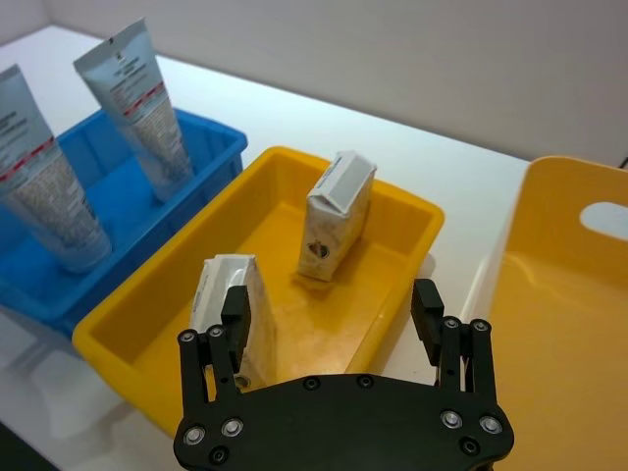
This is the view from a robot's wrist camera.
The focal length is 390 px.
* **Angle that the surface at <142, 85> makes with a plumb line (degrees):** 8 degrees
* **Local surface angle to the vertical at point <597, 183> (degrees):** 0 degrees
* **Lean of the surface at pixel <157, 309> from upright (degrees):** 1 degree
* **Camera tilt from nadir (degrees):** 39 degrees
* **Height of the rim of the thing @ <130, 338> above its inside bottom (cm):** 6.8 cm
